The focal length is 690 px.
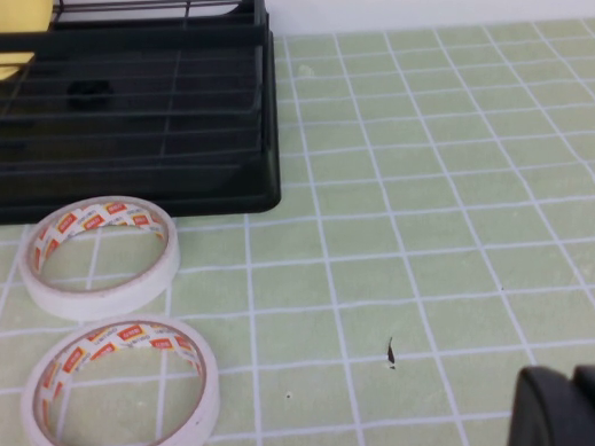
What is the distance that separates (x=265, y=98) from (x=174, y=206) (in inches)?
3.93

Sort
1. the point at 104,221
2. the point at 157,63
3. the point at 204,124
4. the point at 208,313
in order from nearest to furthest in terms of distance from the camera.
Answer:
the point at 208,313
the point at 104,221
the point at 204,124
the point at 157,63

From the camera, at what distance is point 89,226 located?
0.453 metres

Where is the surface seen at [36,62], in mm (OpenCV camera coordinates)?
(-224, -137, 598)

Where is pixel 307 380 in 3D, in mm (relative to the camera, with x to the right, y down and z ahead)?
(5, 82, 361)

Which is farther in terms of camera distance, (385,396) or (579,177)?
(579,177)

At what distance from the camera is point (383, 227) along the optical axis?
1.494 ft

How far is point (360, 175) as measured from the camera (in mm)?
499

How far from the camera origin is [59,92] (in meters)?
0.569

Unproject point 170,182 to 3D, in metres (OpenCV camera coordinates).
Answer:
(-0.086, -0.027, 0.471)

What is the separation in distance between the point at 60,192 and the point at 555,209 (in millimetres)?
332

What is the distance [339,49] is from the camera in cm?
65.0

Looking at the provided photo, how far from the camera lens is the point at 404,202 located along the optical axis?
1.560 ft

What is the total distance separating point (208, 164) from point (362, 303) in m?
0.154

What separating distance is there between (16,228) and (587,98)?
455 millimetres

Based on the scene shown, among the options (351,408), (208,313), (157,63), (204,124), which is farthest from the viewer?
(157,63)

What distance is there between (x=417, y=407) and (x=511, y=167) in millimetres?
226

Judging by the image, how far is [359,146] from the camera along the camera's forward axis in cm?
52.8

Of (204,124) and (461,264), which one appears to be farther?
(204,124)

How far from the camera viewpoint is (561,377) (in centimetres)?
11.0

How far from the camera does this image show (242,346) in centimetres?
37.7

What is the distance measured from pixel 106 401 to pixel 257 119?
0.253 metres

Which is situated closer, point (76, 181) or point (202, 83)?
point (76, 181)
